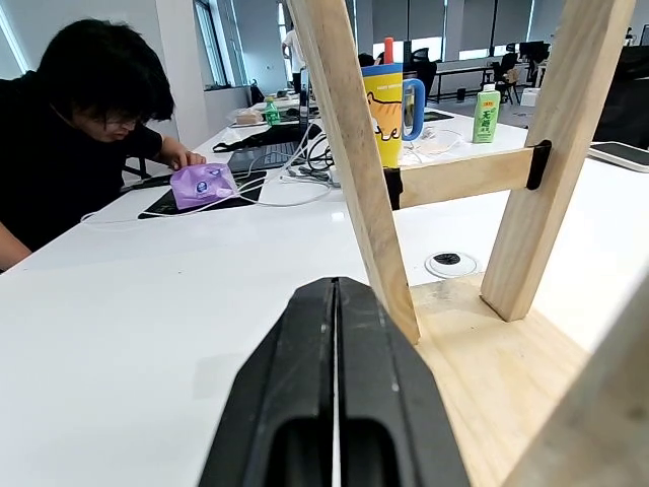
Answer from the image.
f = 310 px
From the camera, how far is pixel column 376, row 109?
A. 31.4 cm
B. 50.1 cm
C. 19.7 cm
B
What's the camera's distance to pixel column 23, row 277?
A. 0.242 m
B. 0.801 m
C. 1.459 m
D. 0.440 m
D
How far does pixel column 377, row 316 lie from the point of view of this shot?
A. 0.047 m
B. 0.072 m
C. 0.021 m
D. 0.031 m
B
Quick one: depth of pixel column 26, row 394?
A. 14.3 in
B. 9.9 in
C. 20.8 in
B
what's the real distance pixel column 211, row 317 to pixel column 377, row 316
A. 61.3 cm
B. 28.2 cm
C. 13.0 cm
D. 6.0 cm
B
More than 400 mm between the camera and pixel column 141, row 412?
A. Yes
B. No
B
